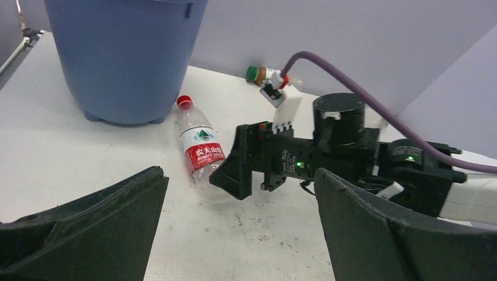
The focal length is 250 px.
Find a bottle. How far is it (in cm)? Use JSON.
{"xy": [202, 149], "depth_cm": 45.3}
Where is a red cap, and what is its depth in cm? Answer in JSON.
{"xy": [183, 102], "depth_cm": 53.1}
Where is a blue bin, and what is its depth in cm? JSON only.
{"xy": [125, 39], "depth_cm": 33.4}
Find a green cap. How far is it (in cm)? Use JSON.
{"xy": [251, 76], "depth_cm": 72.8}
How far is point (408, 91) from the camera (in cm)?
90.2
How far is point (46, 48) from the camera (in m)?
0.54
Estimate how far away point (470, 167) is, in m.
0.24
